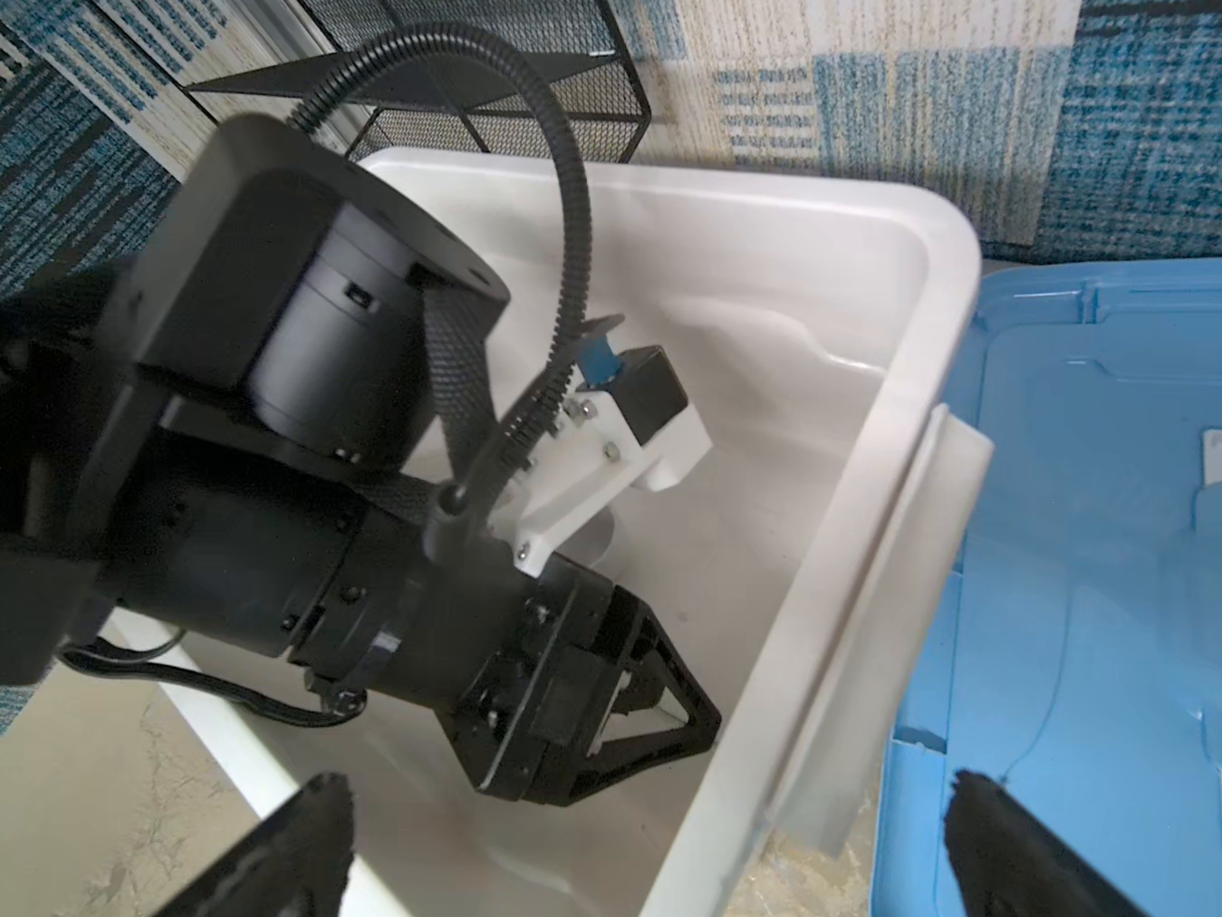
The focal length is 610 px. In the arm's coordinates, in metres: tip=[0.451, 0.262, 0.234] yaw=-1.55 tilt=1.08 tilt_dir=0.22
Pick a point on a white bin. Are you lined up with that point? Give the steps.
White bin: pixel (801, 284)
Where the gripper would land if lowered straight down: (713, 836)
Error right in the image ~ 0.038 m
Error up in the image ~ 0.166 m
Image right, in the arm's axes = (cos(yaw), sin(yaw)) = (cos(-1.55), sin(-1.55)) = (0.021, -1.000)
Image up, in the arm's axes = (-sin(yaw), cos(yaw)) = (1.000, 0.021)
Move = error right * image right + error up * image up = 0.038 * (0.021, -1.000) + 0.166 * (1.000, 0.021) = (0.167, -0.035) m
Target = tip + move = (0.451, 0.262) + (0.167, -0.035) = (0.618, 0.227) m
Length of the move = sqrt(0.167**2 + (-0.035)**2) = 0.171 m
Lined up (within 0.02 m)? 0.171 >= 0.02, so no
